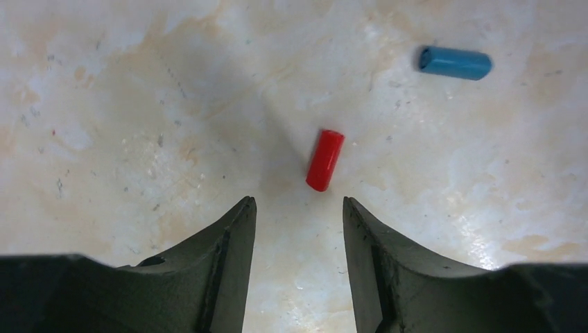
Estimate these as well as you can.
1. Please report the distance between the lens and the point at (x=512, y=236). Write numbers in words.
one hundred eighty-eight millimetres
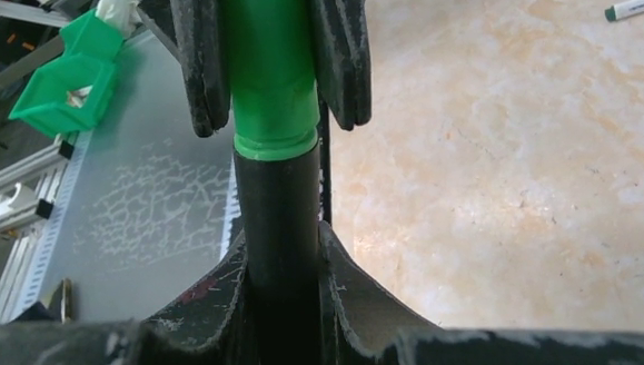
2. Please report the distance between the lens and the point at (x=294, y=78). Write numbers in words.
eighty-three millimetres
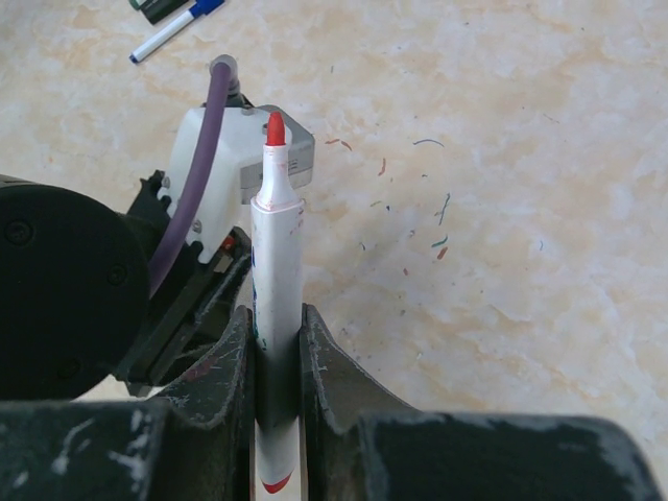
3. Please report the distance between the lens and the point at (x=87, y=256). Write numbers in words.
one hundred twelve millimetres
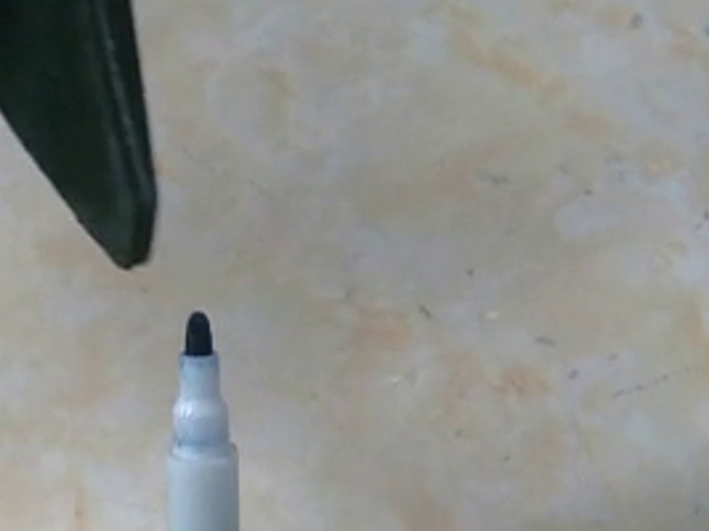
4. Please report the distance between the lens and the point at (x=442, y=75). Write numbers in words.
four hundred four millimetres
